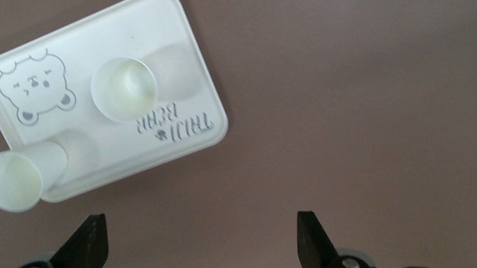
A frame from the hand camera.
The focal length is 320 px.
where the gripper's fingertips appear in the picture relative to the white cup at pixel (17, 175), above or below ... below
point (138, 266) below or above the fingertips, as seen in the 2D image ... below
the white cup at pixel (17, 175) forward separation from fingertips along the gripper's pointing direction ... 21.5 centimetres
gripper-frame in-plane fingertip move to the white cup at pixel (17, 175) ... 23.4 centimetres left, then 5.4 centimetres down
